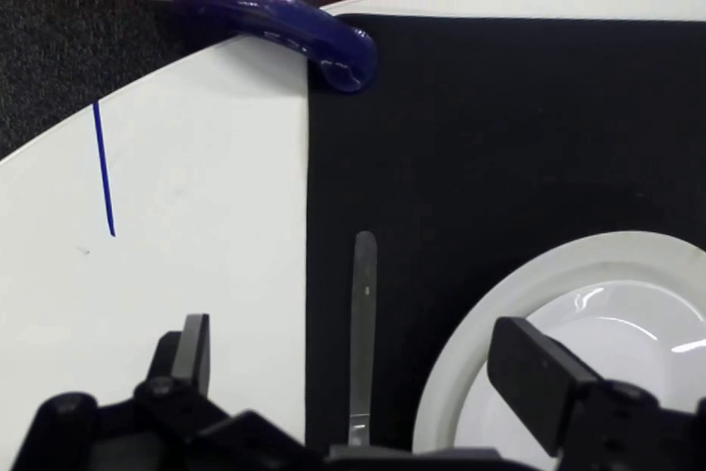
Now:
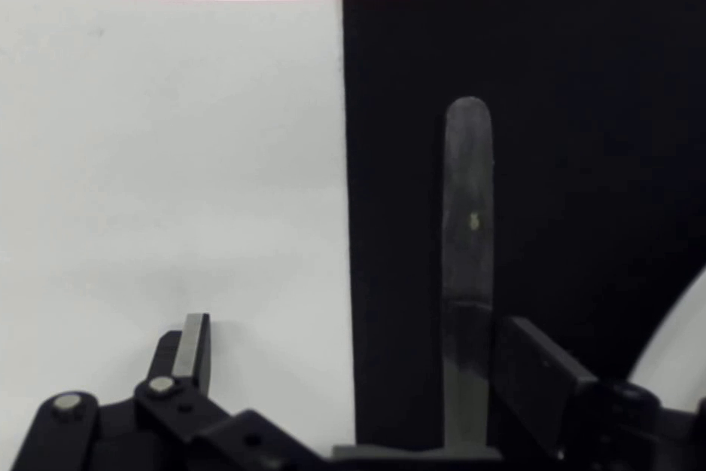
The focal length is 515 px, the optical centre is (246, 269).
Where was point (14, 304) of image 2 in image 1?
[121, 336]
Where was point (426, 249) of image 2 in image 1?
[343, 304]
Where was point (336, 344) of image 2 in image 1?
[296, 353]
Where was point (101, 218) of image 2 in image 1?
[175, 288]
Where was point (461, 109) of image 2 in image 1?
[362, 237]
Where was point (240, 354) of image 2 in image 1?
[246, 360]
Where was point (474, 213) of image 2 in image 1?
[367, 287]
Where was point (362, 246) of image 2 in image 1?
[312, 302]
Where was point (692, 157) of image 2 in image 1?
[466, 261]
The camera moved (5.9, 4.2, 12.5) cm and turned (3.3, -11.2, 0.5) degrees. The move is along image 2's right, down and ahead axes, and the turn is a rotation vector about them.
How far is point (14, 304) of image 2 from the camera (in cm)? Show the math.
In image 1: (121, 336)
Lens distortion: small
Without the rotation = (121, 336) rotated by (-3.3, 11.2, -0.5) degrees = (224, 365)
Disparity in x = 224 - 14 = 210 px
Pixels from centre = 224 - 246 = -22 px
Depth = (focal length × move right - pixels from centre × move ahead) / disparity = (515 × 5.9 - (-22) × 12.5) / 210 = (3038.5 - (-275)) / 210 = 3313.5 / 210 = 15.8 cm
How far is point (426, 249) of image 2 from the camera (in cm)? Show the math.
In image 1: (343, 304)
Lens distortion: small
Without the rotation = (343, 304) rotated by (-3.3, 11.2, -0.5) degrees = (454, 336)
Disparity in y = 336 - 249 = 87 px
Pixels from centre = 336 - 269 = 67 px
Depth = (focal length × move down - pixels from centre × move ahead) / disparity = (515 × 4.2 - 67 × 12.5) / 87 = (2163 - 837.5) / 87 = 1325.5 / 87 = 15.2 cm
